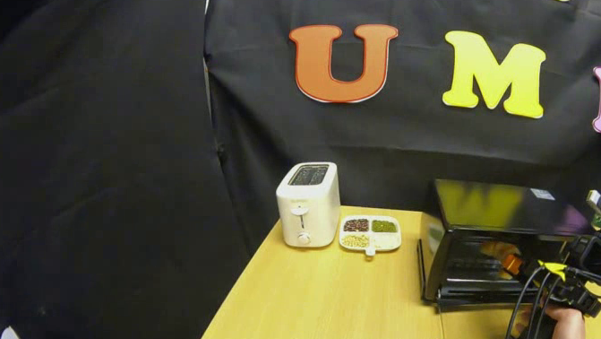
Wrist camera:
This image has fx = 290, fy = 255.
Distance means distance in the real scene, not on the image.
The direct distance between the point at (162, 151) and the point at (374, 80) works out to 60.6 centimeters.
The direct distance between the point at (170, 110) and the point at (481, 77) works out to 85.7 centimeters.
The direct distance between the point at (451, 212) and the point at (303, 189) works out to 30.3 centimeters.
